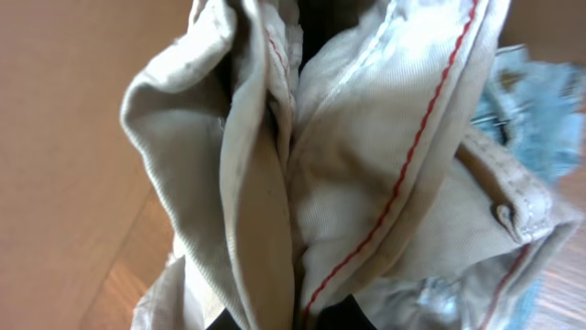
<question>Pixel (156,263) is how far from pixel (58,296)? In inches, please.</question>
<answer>4.8in</answer>
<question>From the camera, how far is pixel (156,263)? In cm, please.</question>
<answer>37.0cm</answer>
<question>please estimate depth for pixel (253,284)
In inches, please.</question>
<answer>2.8in</answer>
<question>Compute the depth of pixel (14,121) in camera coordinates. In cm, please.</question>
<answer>26.0cm</answer>
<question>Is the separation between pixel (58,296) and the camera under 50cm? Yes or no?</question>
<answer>Yes</answer>
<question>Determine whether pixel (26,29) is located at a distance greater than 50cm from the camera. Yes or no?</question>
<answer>No</answer>
